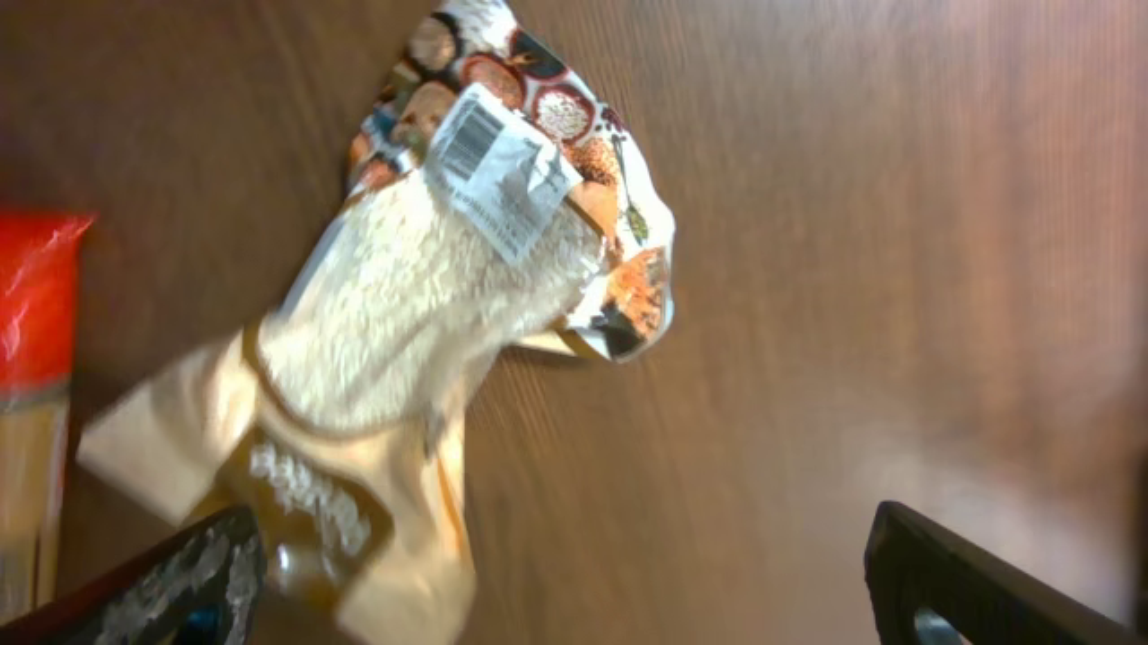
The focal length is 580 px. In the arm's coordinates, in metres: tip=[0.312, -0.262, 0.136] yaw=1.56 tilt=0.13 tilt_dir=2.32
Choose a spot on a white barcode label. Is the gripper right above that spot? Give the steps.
White barcode label: pixel (499, 171)
Where the gripper would land: (540, 327)
Gap right in the image ≈ -0.013 m
Gap up in the image ≈ 0.048 m
Image right, in the arm's axes = (cos(yaw), sin(yaw)) = (cos(1.56), sin(1.56)) = (0.011, 1.000)
Image up, in the arm's axes = (-sin(yaw), cos(yaw)) = (-1.000, 0.011)
Move = gap right × image right + gap up × image up = -0.013 × (0.011, 1.000) + 0.048 × (-1.000, 0.011) = (-0.048, -0.012) m
New position = tip + move = (0.312, -0.262) + (-0.048, -0.012) = (0.264, -0.274) m
Length of the move = √((-0.048)² + (-0.012)²) = 0.049 m
Lined up (within 0.02 m)? 0.049 ≥ 0.02, so no
